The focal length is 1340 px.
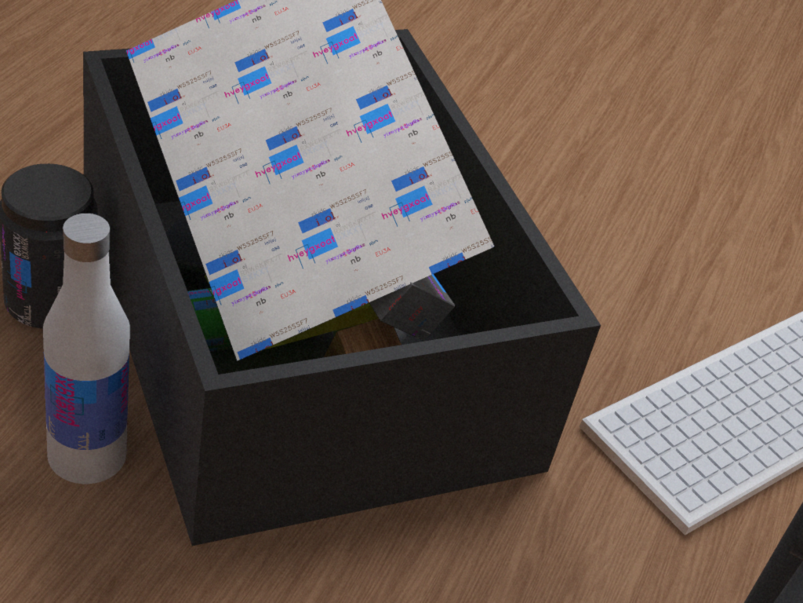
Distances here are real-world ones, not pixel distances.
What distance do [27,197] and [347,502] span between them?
34.9cm

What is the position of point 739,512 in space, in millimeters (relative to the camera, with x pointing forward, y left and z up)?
(1102, -279, -174)

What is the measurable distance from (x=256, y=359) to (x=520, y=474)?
244mm

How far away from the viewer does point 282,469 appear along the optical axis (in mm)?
968

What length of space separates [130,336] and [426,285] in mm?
267

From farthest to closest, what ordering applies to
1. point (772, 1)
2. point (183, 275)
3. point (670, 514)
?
point (772, 1), point (183, 275), point (670, 514)

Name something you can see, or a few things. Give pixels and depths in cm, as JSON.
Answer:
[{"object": "bottle", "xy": [86, 360], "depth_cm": 92.8}, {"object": "jar", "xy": [38, 235], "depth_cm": 105.4}]

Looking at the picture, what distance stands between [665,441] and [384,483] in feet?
0.837

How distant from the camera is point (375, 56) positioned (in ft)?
3.495

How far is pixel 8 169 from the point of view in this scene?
1.271m

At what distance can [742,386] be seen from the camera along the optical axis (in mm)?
1188

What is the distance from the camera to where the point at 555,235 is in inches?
52.37

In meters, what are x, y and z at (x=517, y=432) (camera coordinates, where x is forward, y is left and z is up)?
(1.045, -0.090, -0.102)

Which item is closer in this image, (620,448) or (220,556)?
(220,556)

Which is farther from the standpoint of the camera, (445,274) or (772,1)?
(772,1)

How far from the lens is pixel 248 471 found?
95.5 cm

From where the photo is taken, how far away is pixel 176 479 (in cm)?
101.2

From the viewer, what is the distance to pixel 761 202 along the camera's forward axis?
142.7 cm
